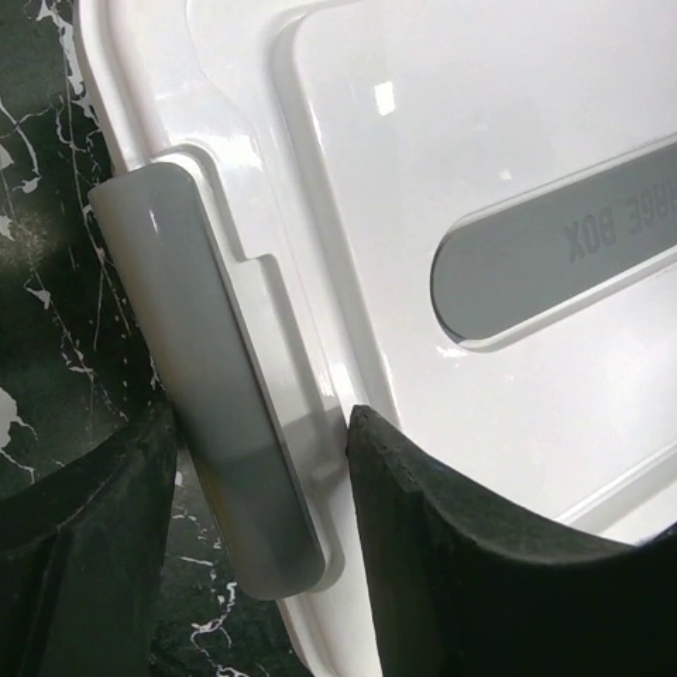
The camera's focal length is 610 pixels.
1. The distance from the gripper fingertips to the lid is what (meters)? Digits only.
0.081
